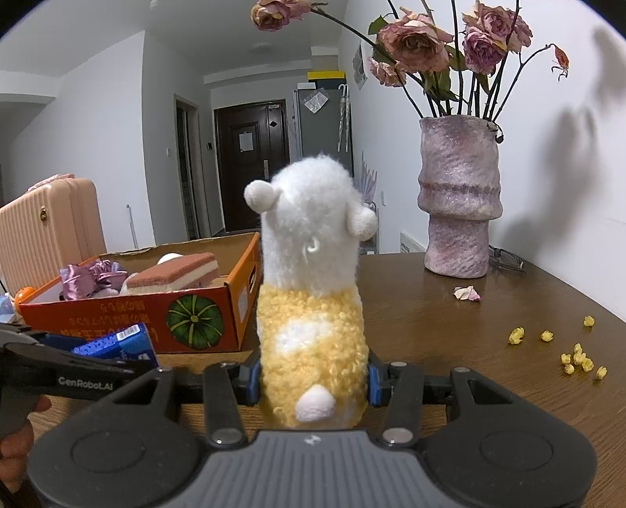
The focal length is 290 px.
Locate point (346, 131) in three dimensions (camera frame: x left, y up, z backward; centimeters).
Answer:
(-31.7, 150.7, -262.5)

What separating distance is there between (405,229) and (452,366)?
121.5cm

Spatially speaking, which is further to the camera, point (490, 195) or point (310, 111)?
point (310, 111)

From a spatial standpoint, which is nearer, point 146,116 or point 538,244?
point 538,244

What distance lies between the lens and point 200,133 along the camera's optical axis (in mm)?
3608

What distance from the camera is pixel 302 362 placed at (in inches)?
4.04

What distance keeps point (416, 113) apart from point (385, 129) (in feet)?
1.729

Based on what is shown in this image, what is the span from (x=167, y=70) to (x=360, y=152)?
8.047ft

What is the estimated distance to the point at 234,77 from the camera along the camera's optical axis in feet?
11.656

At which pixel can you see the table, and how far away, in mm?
(489,352), 234 mm

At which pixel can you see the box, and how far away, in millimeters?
(129,317), 247 millimeters

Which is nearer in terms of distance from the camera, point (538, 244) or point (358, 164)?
point (538, 244)

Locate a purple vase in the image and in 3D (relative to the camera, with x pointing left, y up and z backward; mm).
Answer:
[458, 199], at (-196, 112, -351)

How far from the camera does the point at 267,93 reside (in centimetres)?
388.5

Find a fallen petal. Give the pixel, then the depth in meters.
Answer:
(468, 293), 0.331 meters

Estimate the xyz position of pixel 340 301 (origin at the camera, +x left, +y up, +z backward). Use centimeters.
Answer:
(-1.1, -0.8, -12.0)

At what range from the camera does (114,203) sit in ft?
7.711

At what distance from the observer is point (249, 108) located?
399.9 centimetres

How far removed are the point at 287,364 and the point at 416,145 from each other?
47.15 inches

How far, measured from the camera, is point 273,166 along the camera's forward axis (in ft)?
14.455

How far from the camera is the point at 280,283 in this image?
0.402 ft
